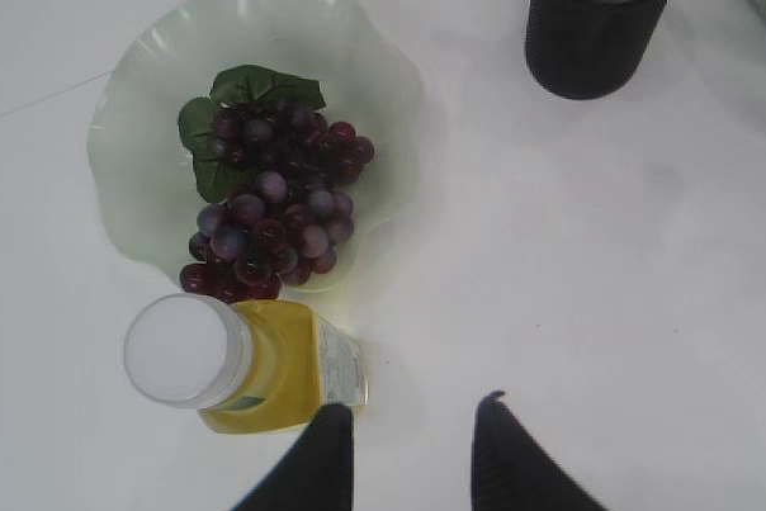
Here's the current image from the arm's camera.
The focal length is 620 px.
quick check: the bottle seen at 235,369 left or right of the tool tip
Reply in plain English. From what I can see, left.
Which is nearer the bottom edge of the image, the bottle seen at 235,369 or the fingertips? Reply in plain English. The fingertips are closer to the bottom edge than the bottle seen at 235,369.
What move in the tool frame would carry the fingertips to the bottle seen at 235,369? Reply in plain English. Move the gripper 6.1 cm left, 3.5 cm down and 9.4 cm forward.
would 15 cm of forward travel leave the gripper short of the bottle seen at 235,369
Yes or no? no
